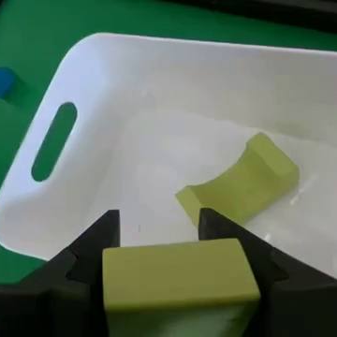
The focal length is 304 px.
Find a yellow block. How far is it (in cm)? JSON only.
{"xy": [173, 272], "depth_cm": 6.5}
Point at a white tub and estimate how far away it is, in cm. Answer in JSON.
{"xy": [105, 103], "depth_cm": 21.3}
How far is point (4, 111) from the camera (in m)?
0.331
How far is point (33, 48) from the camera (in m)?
0.338
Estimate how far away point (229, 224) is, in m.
0.089
